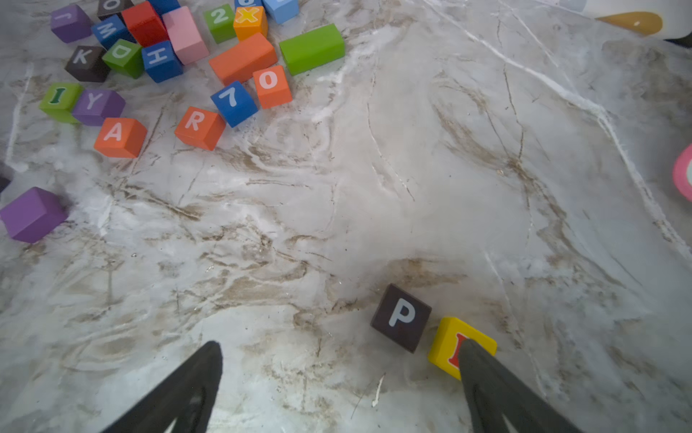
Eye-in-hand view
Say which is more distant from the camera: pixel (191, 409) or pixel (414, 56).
Pixel (414, 56), I'd say.
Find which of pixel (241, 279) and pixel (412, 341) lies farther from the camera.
Pixel (241, 279), it's more distant.
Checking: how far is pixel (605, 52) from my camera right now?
The camera is 23.9 cm from pixel (605, 52).
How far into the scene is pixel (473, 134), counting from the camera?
It's roughly 21.4 cm from the lens.
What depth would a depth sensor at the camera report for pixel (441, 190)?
19.9 cm or so.
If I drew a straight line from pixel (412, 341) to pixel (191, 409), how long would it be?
Around 11.8 cm, point to point.
